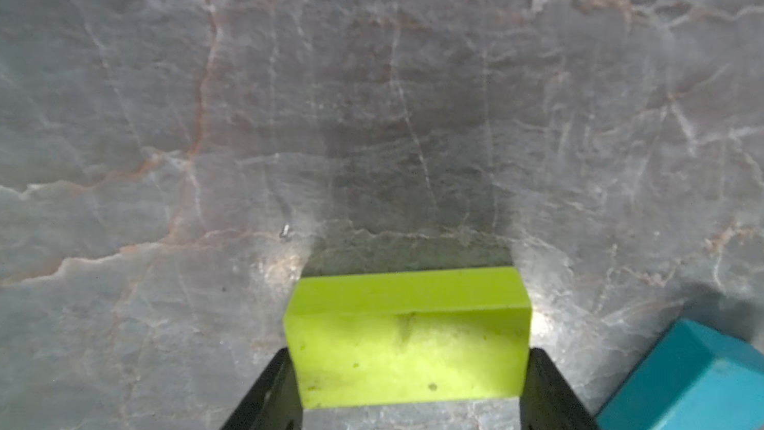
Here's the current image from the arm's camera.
How wide should I open the fingers to get around the small yellow block at 399,337, in centimeters?
3.3 cm

Give an estimate of the overall length of the small yellow block at 399,337. Measure in centimeters.
6.0 cm

